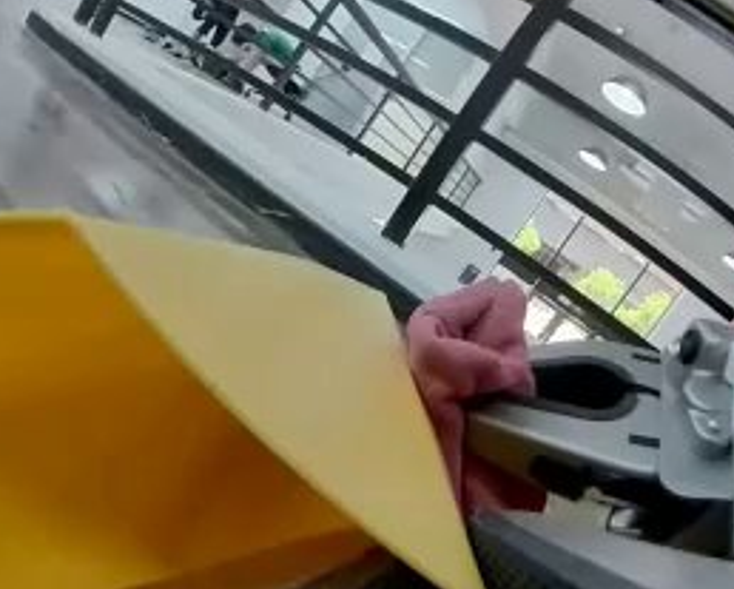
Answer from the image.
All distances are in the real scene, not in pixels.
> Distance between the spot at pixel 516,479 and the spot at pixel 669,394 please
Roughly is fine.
0.09 metres.
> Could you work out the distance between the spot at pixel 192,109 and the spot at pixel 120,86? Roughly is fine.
0.22 metres.
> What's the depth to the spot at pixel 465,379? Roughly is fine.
0.17 metres.
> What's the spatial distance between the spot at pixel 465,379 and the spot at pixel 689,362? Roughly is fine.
0.10 metres.
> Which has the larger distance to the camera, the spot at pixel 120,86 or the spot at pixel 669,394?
The spot at pixel 120,86.
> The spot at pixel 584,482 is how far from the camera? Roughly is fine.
0.15 metres.
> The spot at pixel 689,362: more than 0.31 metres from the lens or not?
No.
